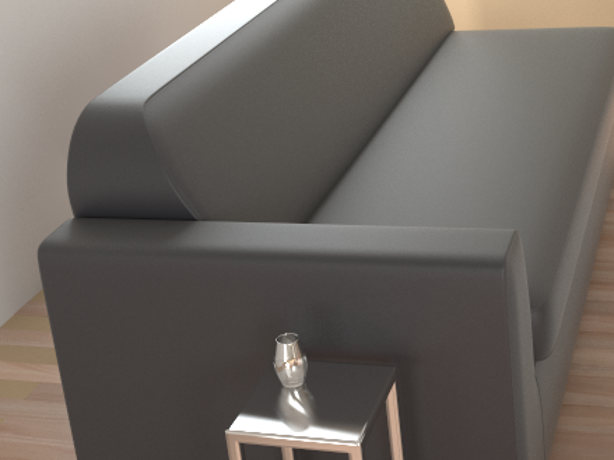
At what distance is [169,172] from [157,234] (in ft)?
0.43

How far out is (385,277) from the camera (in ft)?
7.03

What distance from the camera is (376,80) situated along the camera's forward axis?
3.37 m

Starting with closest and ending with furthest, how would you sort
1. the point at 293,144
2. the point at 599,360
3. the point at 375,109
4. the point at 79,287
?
the point at 79,287
the point at 293,144
the point at 599,360
the point at 375,109

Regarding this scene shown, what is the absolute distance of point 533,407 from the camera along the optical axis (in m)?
2.30

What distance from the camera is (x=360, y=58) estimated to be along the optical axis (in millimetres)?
3337

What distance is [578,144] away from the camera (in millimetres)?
3036

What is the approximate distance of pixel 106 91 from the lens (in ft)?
8.49

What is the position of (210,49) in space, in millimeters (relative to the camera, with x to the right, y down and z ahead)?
(-223, -417, 2815)

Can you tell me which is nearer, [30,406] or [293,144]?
[293,144]

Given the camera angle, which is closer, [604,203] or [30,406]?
[30,406]

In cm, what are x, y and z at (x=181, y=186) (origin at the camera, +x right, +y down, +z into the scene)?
(-25, -9, 239)

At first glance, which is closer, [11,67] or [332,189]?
[332,189]

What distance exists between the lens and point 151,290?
2.31 meters

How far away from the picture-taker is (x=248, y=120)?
2.70 meters

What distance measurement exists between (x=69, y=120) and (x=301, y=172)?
1.32 meters

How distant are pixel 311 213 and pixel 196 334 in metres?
0.56

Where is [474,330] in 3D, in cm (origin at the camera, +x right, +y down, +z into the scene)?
(28, 17, 213)

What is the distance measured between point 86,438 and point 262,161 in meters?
0.68

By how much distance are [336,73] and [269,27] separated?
232 mm

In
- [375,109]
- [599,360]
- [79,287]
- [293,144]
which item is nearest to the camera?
[79,287]

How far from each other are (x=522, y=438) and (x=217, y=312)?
1.92 ft

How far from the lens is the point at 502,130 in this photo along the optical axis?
316 cm
